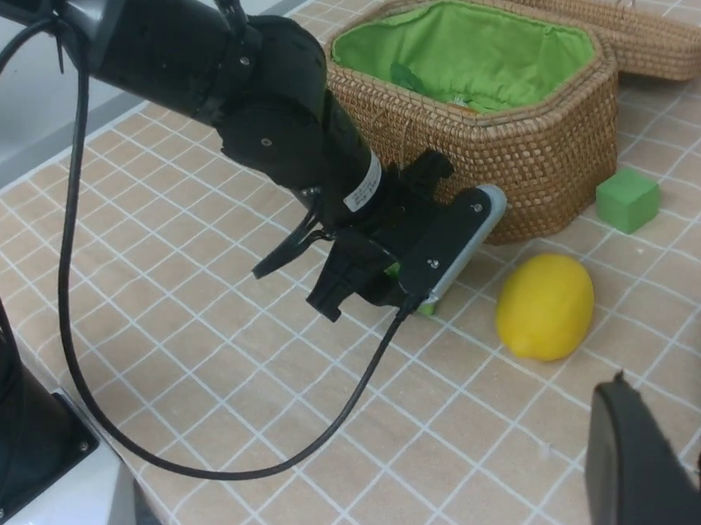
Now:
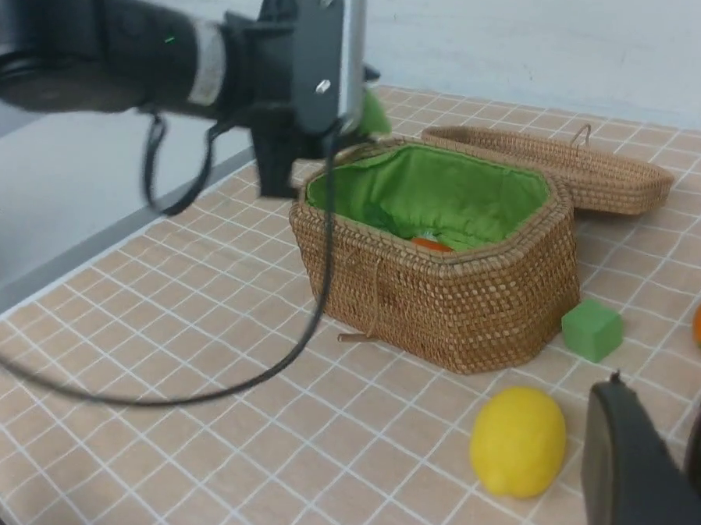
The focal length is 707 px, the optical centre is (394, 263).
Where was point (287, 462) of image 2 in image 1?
[312, 323]
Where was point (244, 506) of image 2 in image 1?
[271, 362]
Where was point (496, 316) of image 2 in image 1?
[528, 183]
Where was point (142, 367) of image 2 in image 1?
[167, 229]
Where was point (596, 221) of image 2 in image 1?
[638, 88]
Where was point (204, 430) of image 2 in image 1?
[231, 291]
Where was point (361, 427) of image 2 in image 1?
hidden
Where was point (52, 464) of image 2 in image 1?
[81, 319]
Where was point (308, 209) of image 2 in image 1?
[334, 68]
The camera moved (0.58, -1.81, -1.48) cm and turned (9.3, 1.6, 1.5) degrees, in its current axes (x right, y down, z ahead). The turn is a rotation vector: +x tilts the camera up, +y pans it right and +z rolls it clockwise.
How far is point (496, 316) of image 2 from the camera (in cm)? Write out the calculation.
Match in image 1: (528, 183)
Lens distortion: small
Corrected for the turn = (528, 183) rotated by (-9.3, -1.6, -1.5) degrees = (506, 295)
Shift in y = 295 − 316 = -21 px
Pixels from centre = 295 − 263 = 32 px
Depth = (focal length × move down − pixels from centre × move ahead) ÷ shift = (707 × (-1.81) − 32 × (-1.48)) ÷ (-21) = (-1279.67 − (-47.36)) ÷ (-21) = -1232.31 ÷ (-21) = 58.7 cm
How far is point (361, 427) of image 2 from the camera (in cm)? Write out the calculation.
Match in image 1: hidden, so can't triangulate
Depth by eye ≈ 60.8 cm
